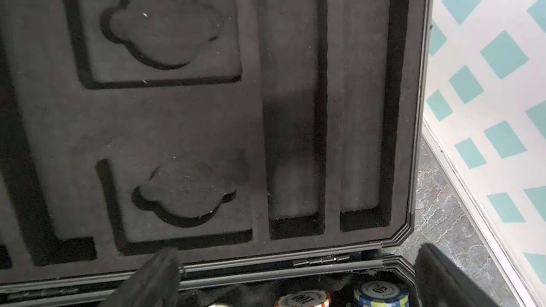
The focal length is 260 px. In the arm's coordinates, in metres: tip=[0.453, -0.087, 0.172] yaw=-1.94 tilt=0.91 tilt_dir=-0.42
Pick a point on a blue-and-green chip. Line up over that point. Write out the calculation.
Blue-and-green chip: pixel (381, 289)
Spot straight below the gripper: (285, 262)
Offset right in the picture ≈ 0.074 m
Offset up in the picture ≈ -0.019 m
Picture right, in the arm's axes = (cos(yaw), sin(yaw)) = (cos(-1.94), sin(-1.94)) = (-0.361, -0.933)
Picture up, in the arm's axes = (-sin(yaw), cos(yaw)) = (0.933, -0.361)
Move = offset right * picture right + offset up * picture up = 0.074 * (-0.361, -0.933) + (-0.019) * (0.933, -0.361) = (-0.044, -0.062) m
New position = tip + move = (0.453, -0.087) + (-0.044, -0.062) = (0.409, -0.149) m
Distance to move = sqrt((-0.044)^2 + (-0.062)^2) = 0.076 m
Lined up already (within 0.02 m)? 0.076 >= 0.02, so no
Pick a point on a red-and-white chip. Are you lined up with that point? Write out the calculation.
Red-and-white chip: pixel (301, 298)
Spot straight below the gripper: (285, 262)
Offset right in the picture ≈ 0.012 m
Offset up in the picture ≈ -0.023 m
Picture right, in the arm's axes = (cos(yaw), sin(yaw)) = (cos(-1.94), sin(-1.94)) = (-0.361, -0.933)
Picture up, in the arm's axes = (-sin(yaw), cos(yaw)) = (0.933, -0.361)
Move = offset right * picture right + offset up * picture up = 0.012 * (-0.361, -0.933) + (-0.023) * (0.933, -0.361) = (-0.026, -0.003) m
New position = tip + move = (0.453, -0.087) + (-0.026, -0.003) = (0.427, -0.090) m
Distance to move = sqrt((-0.026)^2 + (-0.003)^2) = 0.026 m
Lined up (within 0.02 m)? 0.026 >= 0.02, so no
